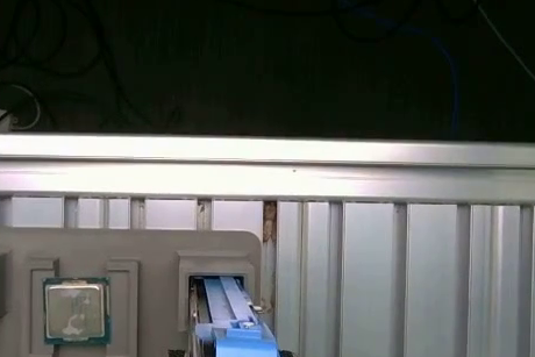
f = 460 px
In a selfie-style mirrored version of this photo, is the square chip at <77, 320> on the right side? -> yes
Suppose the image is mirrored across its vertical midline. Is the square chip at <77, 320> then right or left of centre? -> right
